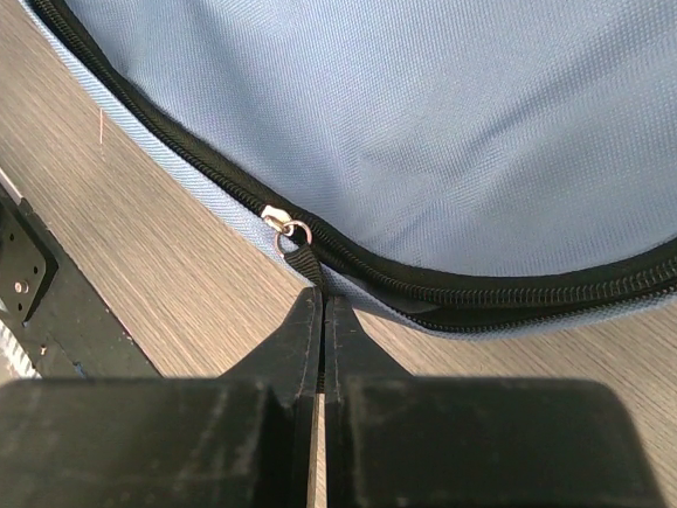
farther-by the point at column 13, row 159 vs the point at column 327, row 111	21.2 centimeters
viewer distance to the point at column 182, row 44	16.3 centimeters
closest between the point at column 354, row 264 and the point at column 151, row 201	the point at column 354, row 264
